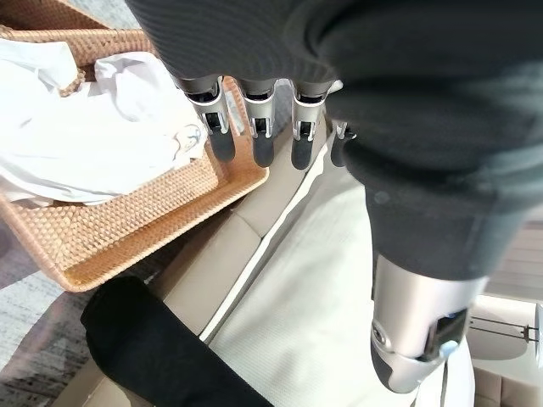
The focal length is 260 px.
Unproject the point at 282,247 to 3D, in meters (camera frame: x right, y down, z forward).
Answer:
(0.005, 0.056, 0.521)

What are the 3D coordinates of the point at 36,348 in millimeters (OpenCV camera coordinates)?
(-416, 222, 449)

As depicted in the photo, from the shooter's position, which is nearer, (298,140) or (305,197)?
(298,140)

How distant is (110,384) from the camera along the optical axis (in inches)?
14.07

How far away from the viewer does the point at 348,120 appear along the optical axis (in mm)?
62

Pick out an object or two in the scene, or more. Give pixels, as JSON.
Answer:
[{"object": "white cloth", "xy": [75, 136]}]

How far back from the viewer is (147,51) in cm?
40.7

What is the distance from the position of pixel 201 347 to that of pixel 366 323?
0.27m

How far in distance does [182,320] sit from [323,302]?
228mm

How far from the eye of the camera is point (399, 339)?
7.3 cm

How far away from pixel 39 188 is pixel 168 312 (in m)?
0.23

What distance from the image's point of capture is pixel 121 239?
42.8 cm

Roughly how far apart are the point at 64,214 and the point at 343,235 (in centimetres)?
45.2

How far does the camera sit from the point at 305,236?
1.723ft

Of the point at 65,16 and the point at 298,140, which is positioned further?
the point at 65,16

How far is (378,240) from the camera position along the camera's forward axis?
2.58 inches

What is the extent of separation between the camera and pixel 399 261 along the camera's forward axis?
0.06 meters

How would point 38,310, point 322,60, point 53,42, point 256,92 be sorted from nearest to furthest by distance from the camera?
point 322,60, point 256,92, point 53,42, point 38,310
